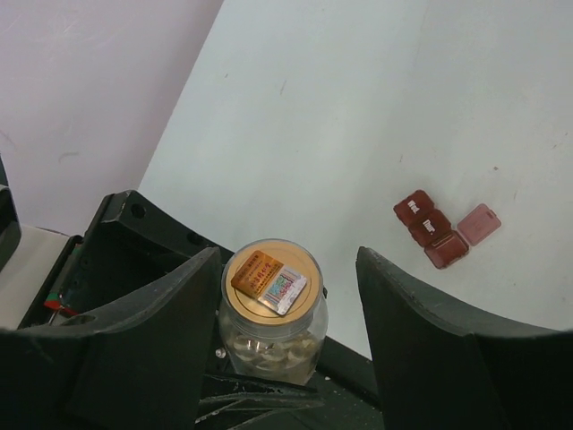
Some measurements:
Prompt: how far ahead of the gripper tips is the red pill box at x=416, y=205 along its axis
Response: 17.6cm

